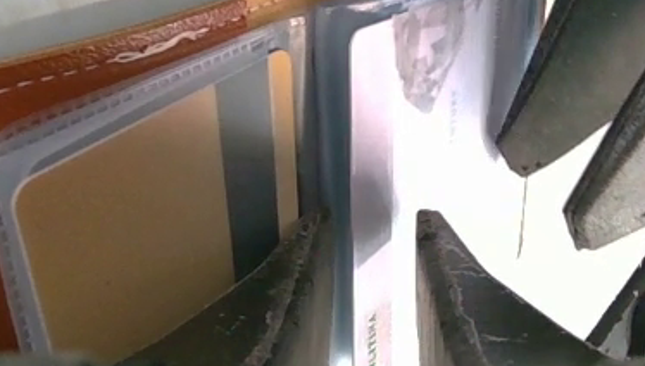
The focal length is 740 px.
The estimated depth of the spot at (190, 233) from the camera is 120 mm.
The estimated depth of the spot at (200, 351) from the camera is 81 mm.
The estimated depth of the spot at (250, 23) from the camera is 121 mm.
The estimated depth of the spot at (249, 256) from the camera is 133 mm.
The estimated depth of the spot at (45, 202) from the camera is 99 mm.
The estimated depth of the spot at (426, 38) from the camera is 146 mm.
